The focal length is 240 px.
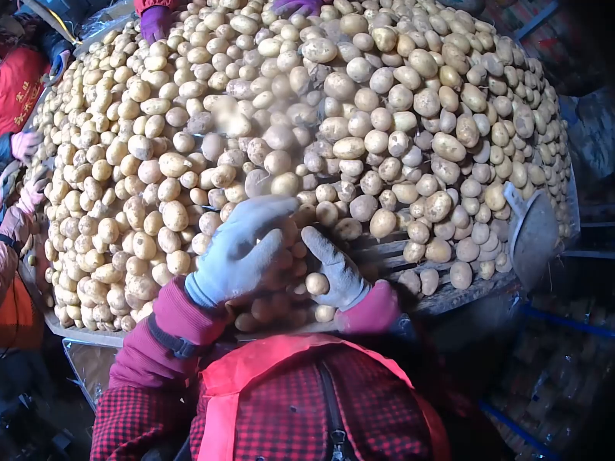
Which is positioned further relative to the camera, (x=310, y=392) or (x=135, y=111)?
(x=135, y=111)

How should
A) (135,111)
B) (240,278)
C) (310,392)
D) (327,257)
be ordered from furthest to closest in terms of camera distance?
(135,111) → (327,257) → (240,278) → (310,392)

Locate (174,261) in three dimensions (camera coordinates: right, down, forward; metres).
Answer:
(-0.215, 0.050, 0.338)

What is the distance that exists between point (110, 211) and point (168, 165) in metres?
0.168

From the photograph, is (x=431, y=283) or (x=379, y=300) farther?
(x=431, y=283)

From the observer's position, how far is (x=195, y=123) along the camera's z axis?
37.2 cm

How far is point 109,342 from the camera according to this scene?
1.076 feet

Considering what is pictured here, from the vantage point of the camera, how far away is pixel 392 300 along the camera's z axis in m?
0.313

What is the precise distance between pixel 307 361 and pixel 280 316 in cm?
16.9

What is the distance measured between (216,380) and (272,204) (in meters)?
0.201

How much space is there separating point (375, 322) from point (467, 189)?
0.990 ft

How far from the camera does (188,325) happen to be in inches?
8.84

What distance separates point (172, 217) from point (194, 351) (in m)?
0.213

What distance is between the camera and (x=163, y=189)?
0.334m

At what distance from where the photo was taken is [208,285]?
0.792 ft

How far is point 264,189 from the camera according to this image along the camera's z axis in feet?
1.268

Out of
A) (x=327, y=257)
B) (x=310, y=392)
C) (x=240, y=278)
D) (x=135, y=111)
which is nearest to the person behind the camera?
(x=310, y=392)

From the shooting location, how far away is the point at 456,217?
15.38 inches

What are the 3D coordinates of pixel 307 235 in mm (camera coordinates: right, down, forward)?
(0, 6, 286)

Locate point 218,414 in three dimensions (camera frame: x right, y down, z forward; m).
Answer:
(-0.065, 0.145, 0.133)

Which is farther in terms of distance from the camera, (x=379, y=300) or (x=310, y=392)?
(x=379, y=300)

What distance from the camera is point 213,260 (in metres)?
0.241

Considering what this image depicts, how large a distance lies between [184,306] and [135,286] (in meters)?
0.180
